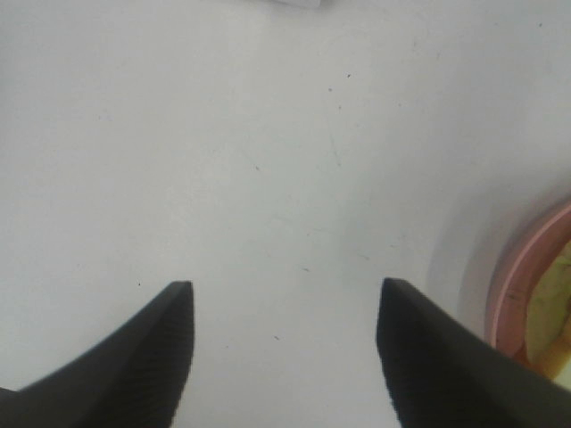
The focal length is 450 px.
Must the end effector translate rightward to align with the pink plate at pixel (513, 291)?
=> Yes.
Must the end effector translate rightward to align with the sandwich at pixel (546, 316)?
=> Yes.
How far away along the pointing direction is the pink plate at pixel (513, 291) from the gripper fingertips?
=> 167 millimeters.
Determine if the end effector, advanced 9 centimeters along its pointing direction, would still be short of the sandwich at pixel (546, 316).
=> Yes.
